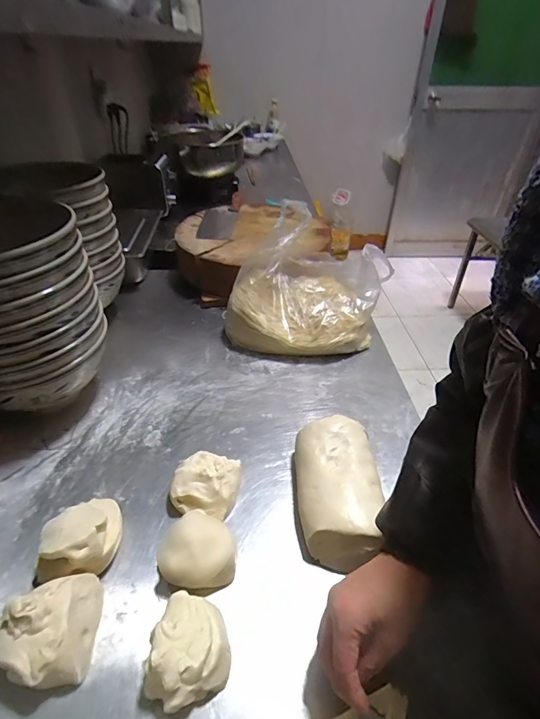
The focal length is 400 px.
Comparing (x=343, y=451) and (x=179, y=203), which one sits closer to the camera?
(x=343, y=451)

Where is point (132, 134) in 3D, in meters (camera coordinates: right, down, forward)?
(-0.658, -1.079, 1.902)

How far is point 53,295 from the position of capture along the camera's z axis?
20.70 inches

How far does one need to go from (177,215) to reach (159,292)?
64.1 cm

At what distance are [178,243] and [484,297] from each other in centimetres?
201.4

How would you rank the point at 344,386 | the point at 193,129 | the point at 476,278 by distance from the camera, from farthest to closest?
the point at 476,278, the point at 193,129, the point at 344,386

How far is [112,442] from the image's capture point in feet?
2.077

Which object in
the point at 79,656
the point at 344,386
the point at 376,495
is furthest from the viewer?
the point at 344,386

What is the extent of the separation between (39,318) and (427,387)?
63.71 inches

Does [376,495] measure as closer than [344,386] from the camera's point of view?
Yes

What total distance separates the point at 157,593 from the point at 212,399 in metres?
0.319

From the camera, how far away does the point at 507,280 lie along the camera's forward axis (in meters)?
0.272

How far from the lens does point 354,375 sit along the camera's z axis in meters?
0.780

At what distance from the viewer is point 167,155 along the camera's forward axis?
1.393 m

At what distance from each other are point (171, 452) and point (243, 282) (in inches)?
15.09

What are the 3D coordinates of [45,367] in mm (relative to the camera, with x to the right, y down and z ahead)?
(-317, 12, 558)

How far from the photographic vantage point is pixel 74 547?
0.442m

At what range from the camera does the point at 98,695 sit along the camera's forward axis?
391 mm

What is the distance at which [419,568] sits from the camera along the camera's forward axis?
36.2cm

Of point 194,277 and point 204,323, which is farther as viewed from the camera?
point 194,277

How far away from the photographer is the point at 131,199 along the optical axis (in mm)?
1369

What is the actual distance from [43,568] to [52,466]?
0.174 m

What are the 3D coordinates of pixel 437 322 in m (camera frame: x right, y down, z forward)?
(0.966, -0.214, 2.280)
